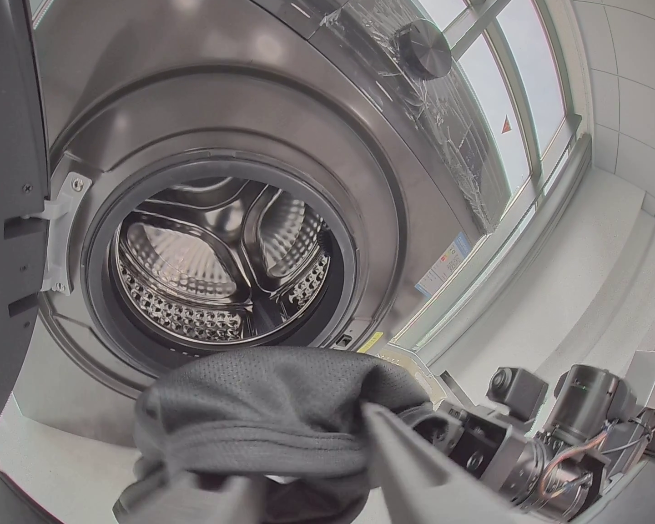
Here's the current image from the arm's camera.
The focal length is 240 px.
Measured from the camera, the point at <263, 80> is 159 mm away.
Checking the point at <161, 239> against the point at <218, 106>, the one with less depth is the point at <218, 106>.
Comparing how far the point at <170, 219> and the point at <327, 323> are from the camera, the nearer is the point at <327, 323>.
The direct distance between the point at <128, 379> and the point at <170, 219> works out to 320 mm.
In camera coordinates, the point at <436, 182> has a depth of 266 mm.
